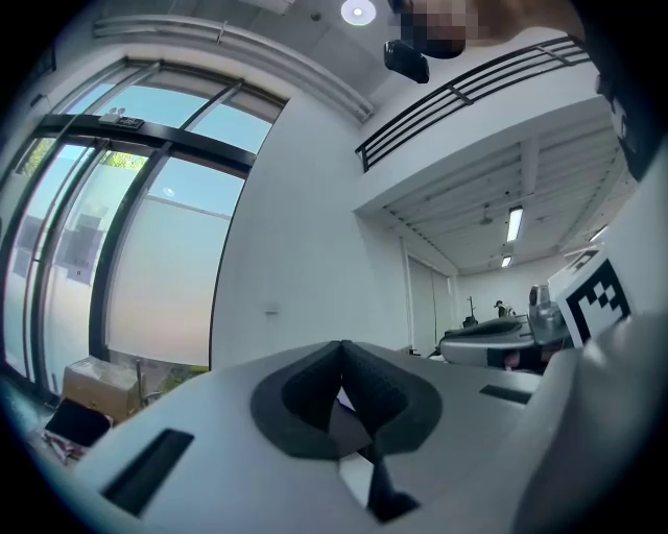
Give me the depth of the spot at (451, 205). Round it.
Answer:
1.9m
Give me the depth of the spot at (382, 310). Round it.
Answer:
1.8m
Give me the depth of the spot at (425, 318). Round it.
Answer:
2.9m
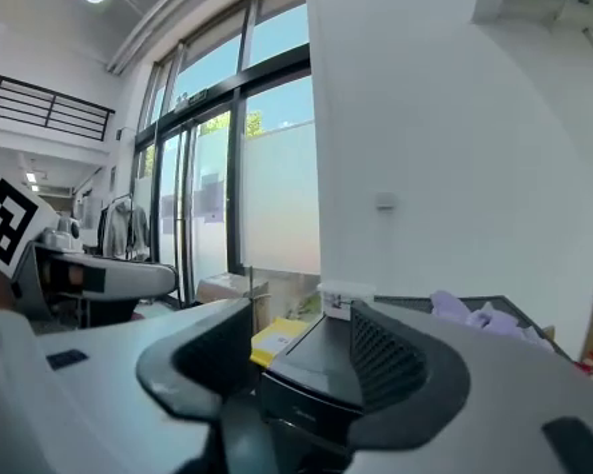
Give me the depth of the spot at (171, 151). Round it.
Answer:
2.4m
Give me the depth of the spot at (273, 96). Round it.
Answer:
1.6m
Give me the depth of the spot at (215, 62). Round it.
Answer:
1.9m
